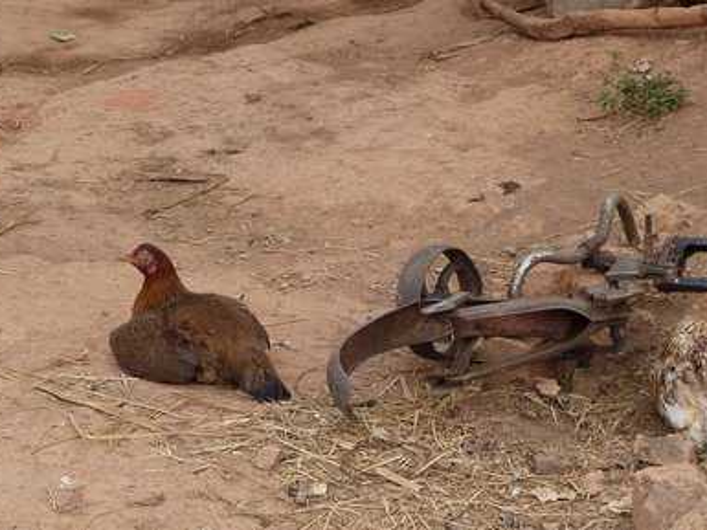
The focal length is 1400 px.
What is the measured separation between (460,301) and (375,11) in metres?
4.94

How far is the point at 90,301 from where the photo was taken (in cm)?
508

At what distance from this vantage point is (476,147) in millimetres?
6662

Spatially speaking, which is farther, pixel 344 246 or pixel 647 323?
pixel 344 246

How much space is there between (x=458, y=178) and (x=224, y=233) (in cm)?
110

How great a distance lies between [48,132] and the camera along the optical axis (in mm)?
6996

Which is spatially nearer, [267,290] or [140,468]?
[140,468]

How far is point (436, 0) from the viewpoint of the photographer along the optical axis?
8783 millimetres

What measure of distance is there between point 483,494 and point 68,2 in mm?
6178

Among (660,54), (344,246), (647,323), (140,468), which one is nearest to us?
(140,468)

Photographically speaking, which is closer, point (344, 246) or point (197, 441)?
point (197, 441)

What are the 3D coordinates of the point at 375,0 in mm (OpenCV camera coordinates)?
(142, -1712, 9105)

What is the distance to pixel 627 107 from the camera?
6746mm

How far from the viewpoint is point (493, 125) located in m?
6.88

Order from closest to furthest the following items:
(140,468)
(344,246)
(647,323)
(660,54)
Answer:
(140,468), (647,323), (344,246), (660,54)

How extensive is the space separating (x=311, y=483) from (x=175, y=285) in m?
1.19

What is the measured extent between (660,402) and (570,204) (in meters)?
1.88

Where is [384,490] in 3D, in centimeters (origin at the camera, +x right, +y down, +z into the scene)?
(9, 63, 390)

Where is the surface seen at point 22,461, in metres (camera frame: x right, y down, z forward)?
(-0.92, 0.55, 3.85)

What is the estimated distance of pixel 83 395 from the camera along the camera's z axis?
4304 millimetres

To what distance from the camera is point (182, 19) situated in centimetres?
898

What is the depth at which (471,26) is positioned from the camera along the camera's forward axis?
8.19 m

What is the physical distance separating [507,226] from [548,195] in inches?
12.6
